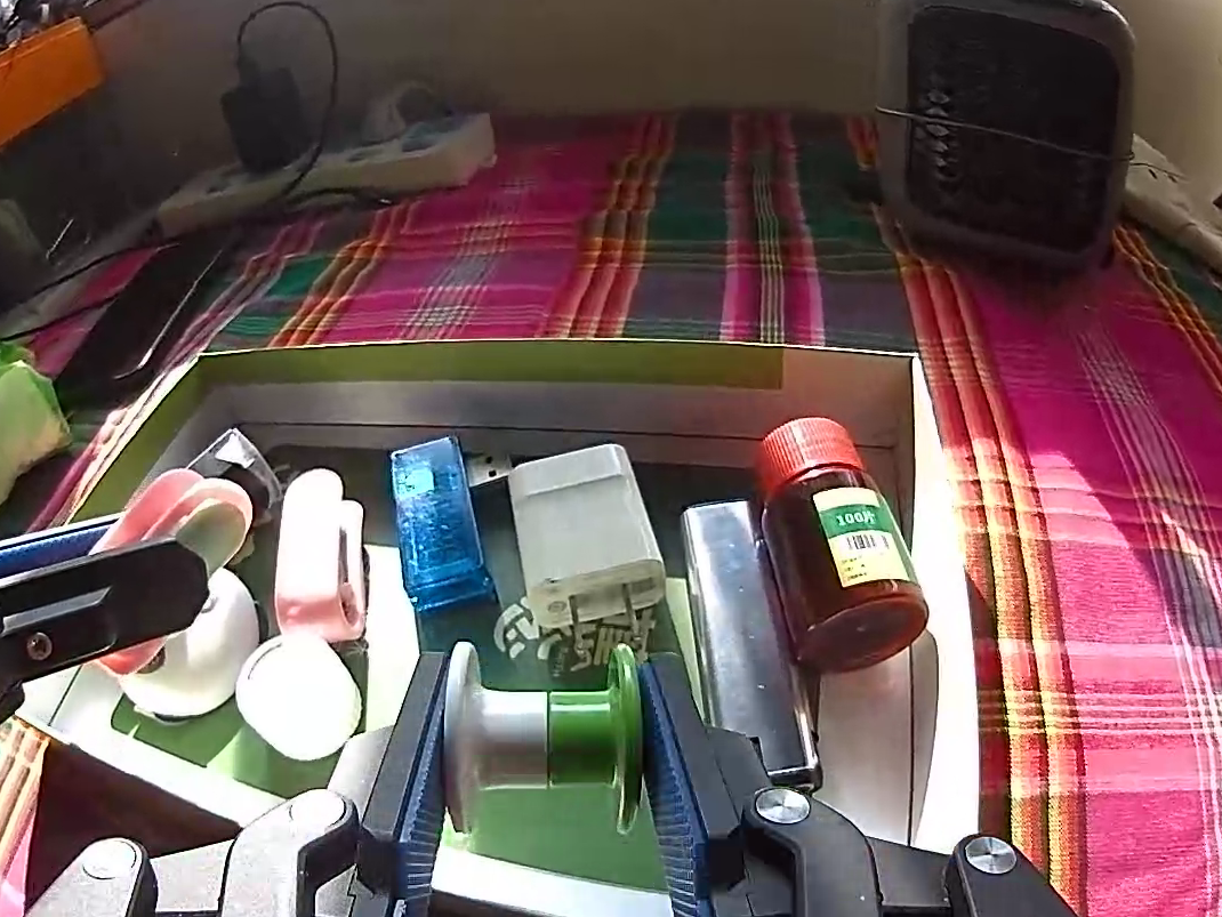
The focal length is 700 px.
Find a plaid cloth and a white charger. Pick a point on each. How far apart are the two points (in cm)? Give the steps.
Plaid cloth: pixel (1138, 435), depth ≈ 17.6 cm
White charger: pixel (592, 558), depth ≈ 16.1 cm
Gap in the image plane ≈ 19.7 cm
Depth gap = 17.6 - 16.1 = 1.5 cm
Total distance = √(gap in the image plane² + depth gap²) = √(19.7² + 1.5²) = 19.8 cm
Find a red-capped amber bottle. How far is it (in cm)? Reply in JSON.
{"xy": [839, 558], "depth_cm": 13.5}
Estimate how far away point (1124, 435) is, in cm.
17.8
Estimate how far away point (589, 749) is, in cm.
10.6
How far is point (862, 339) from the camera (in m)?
0.233
